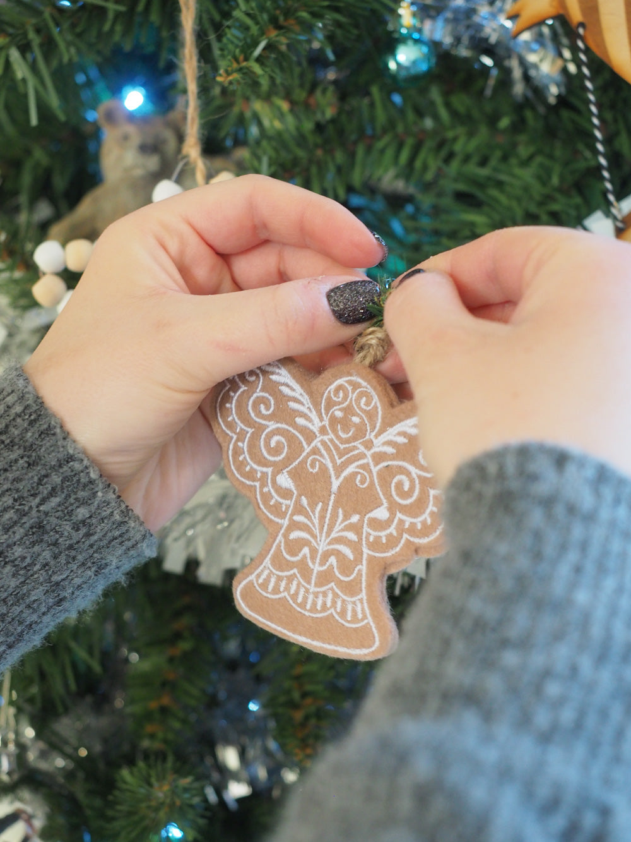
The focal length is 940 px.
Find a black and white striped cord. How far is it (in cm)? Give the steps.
Position in the image: (598, 131)
Endpoints: (578, 24), (618, 230)
Span in pixels = sqrt((618 - 578)^2 + (230 - 24)^2) = 210 px
True span: about 7.6 cm
Depth = focal length * true span / span in pixels = 940 * 7.6 / 210 = 34.0 cm
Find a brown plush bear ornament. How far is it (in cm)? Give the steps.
Position in the image: (130, 168)
Endpoints: (59, 240), (183, 111)
Span in pixels = sqrt((183 - 59)^2 + (240 - 111)^2) = 179 px
True span: about 8.3 cm
Depth = focal length * true span / span in pixels = 940 * 8.3 / 179 = 43.6 cm
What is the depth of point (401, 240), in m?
0.41
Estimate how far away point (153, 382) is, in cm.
33.3
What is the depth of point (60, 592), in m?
0.35
